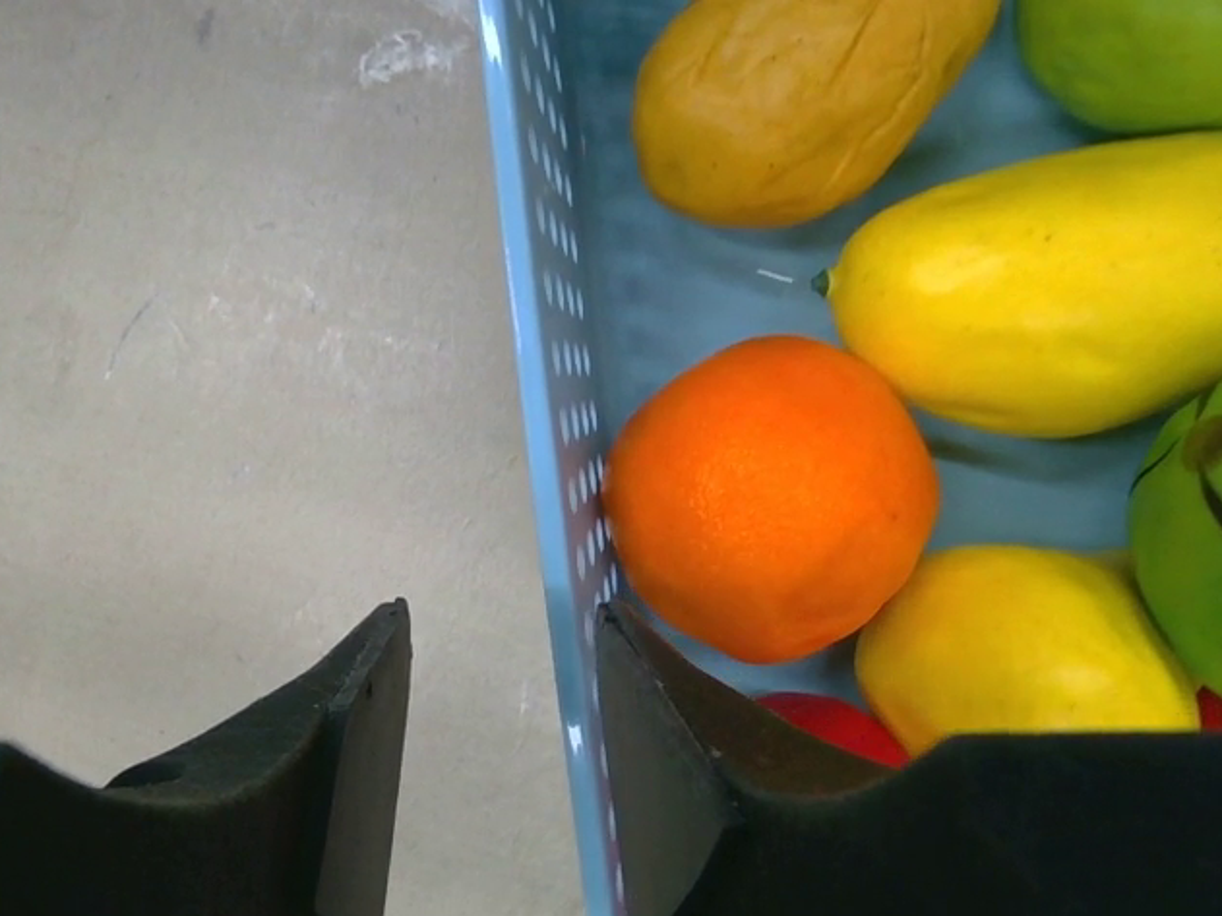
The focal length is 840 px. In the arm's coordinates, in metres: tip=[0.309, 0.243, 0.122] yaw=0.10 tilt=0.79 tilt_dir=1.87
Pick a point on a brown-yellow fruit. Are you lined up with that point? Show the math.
Brown-yellow fruit: pixel (800, 97)
Spot straight below the gripper: (574, 547)
Gap right in the picture ≈ 0.056 m
Gap up in the picture ≈ 0.106 m
Picture right, in the arm's axes = (cos(yaw), sin(yaw)) = (cos(0.10), sin(0.10)) = (0.995, 0.100)
Picture up, in the arm's axes = (-sin(yaw), cos(yaw)) = (-0.100, 0.995)
Move = gap right · picture right + gap up · picture up = 0.056 · (0.995, 0.100) + 0.106 · (-0.100, 0.995) = (0.045, 0.111) m
New position = tip + move = (0.309, 0.243) + (0.045, 0.111) = (0.354, 0.354) m
Distance to move = √(0.045² + 0.111²) = 0.120 m
Lined up (within 0.02 m)? 0.120 ≥ 0.02, so no
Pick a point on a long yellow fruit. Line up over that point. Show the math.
Long yellow fruit: pixel (1071, 281)
Spot straight below the gripper: (574, 547)
Gap right in the picture ≈ 0.110 m
Gap up in the picture ≈ 0.064 m
Picture right, in the arm's axes = (cos(yaw), sin(yaw)) = (cos(0.10), sin(0.10)) = (0.995, 0.100)
Picture up, in the arm's axes = (-sin(yaw), cos(yaw)) = (-0.100, 0.995)
Move = gap right · picture right + gap up · picture up = 0.110 · (0.995, 0.100) + 0.064 · (-0.100, 0.995) = (0.103, 0.075) m
New position = tip + move = (0.309, 0.243) + (0.103, 0.075) = (0.412, 0.318) m
Distance to move = √(0.103² + 0.075²) = 0.127 m
Lined up before moving (within 0.02 m)? 0.127 ≥ 0.02, so no
